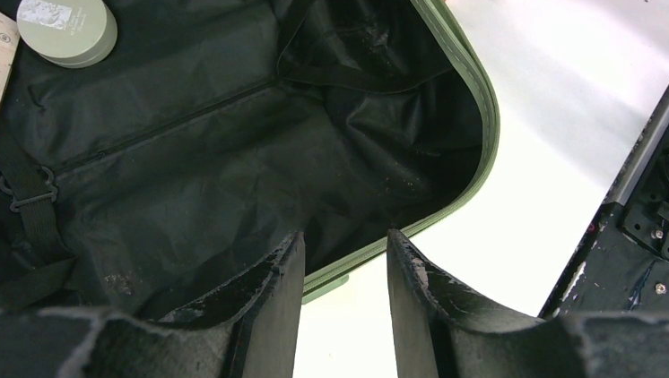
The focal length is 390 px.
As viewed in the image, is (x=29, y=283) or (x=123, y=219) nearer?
(x=29, y=283)

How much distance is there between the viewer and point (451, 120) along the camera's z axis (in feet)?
1.079

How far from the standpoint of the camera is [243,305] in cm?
8.0

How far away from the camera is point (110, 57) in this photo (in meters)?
0.383

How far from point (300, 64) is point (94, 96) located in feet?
0.646

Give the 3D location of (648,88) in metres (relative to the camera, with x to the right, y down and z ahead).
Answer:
(0.365, -0.117, 0.431)

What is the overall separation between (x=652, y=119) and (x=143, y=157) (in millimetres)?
549

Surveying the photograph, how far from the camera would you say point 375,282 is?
1.205ft

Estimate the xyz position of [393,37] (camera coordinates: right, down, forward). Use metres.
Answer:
(0.056, -0.145, 0.368)

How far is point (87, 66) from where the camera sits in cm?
37.6

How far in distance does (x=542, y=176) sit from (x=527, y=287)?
0.382 ft

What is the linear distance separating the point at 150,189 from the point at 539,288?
382 mm

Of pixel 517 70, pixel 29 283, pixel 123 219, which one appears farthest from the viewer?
pixel 517 70

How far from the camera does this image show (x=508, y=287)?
0.373m

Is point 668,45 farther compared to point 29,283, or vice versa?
point 668,45

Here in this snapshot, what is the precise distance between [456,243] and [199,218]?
0.244 meters

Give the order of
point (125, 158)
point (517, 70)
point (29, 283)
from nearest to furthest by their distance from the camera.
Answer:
point (29, 283)
point (125, 158)
point (517, 70)

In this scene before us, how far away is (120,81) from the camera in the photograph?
37.9 centimetres

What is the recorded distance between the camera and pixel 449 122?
333 mm

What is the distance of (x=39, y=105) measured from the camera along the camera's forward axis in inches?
14.24

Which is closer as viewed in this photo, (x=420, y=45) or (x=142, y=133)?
(x=420, y=45)

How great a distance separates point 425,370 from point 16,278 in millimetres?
356

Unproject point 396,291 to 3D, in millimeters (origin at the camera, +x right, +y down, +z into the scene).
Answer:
(19, 30, 114)
